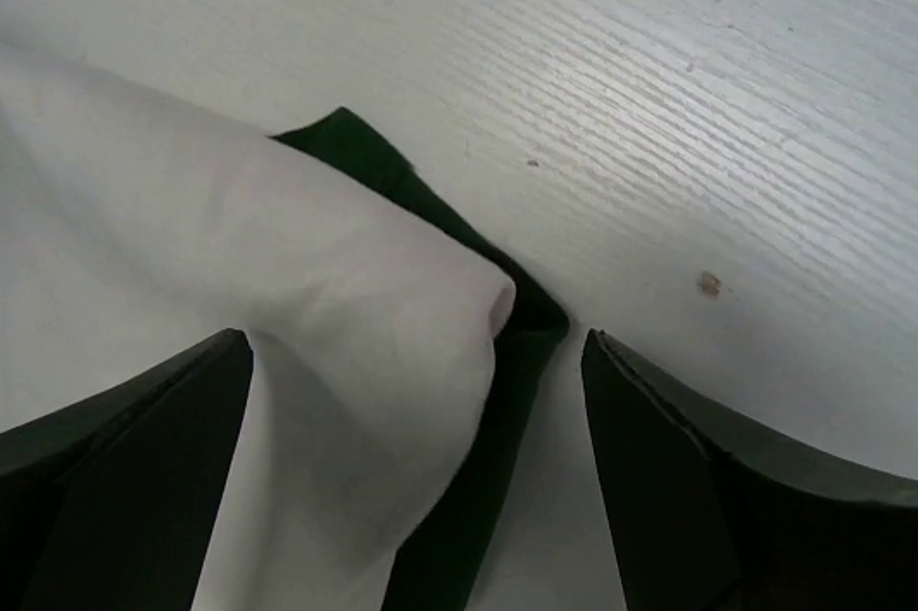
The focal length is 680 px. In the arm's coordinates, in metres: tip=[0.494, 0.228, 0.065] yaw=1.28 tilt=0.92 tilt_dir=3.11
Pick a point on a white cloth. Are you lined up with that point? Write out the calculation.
White cloth: pixel (95, 221)
Going straight down, the gripper lands at: (447, 336)
Offset right in the picture: about -0.118 m
Offset up in the picture: about 0.031 m
Picture right, in the arm's axes = (cos(yaw), sin(yaw)) = (cos(1.28), sin(1.28)) = (0.287, 0.958)
Picture up, in the arm's axes = (-sin(yaw), cos(yaw)) = (-0.958, 0.287)
Move = offset right * picture right + offset up * picture up = -0.118 * (0.287, 0.958) + 0.031 * (-0.958, 0.287) = (-0.064, -0.104) m
Goal = tip + move = (0.494, 0.228) + (-0.064, -0.104) = (0.430, 0.124) m
Length of the move = sqrt((-0.064)^2 + (-0.104)^2) = 0.122 m
Lined up (within 0.02 m)? 0.122 >= 0.02, so no
